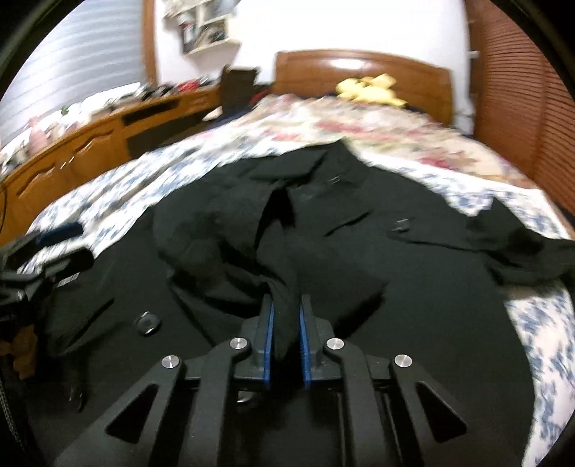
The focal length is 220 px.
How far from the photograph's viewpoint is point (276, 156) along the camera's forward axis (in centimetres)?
38.9

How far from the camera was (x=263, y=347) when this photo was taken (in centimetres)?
7.5

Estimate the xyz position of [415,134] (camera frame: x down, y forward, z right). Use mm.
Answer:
(-438, 696, 523)

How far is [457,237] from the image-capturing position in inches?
7.57

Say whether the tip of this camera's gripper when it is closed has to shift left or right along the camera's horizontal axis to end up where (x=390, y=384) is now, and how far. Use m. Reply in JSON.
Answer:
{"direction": "right", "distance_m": 0.035}

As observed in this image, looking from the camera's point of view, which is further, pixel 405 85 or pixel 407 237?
pixel 405 85

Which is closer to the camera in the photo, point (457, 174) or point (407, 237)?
point (407, 237)

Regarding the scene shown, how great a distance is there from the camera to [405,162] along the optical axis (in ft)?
1.356

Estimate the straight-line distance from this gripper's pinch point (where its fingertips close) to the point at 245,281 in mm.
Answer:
31

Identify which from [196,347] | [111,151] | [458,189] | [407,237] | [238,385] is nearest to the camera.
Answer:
[238,385]

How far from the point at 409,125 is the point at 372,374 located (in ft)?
3.880

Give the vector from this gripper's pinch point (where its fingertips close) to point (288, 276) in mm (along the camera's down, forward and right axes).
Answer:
(-16, 5, 0)

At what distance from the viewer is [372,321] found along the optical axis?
0.448 ft

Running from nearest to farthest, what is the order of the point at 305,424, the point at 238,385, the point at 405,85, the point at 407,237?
the point at 238,385 → the point at 305,424 → the point at 407,237 → the point at 405,85

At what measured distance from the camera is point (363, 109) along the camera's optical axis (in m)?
1.022

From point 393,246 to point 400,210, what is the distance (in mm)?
73

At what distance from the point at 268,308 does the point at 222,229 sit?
3.16 inches

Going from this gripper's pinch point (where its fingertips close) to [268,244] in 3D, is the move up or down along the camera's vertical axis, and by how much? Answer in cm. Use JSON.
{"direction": "up", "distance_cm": 3.6}

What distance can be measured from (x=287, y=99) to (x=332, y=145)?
1.105m

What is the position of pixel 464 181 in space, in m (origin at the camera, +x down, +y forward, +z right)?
(-0.128, 0.334, 0.376)

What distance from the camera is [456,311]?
12.9 cm

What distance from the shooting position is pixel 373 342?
0.125m

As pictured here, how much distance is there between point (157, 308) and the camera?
0.152 meters

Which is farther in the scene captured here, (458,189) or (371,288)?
(458,189)

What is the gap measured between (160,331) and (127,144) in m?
1.210

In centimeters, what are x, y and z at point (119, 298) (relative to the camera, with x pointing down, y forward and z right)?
(5.2, 15.7, -15.7)

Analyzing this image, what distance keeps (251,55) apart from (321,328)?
6.709 ft
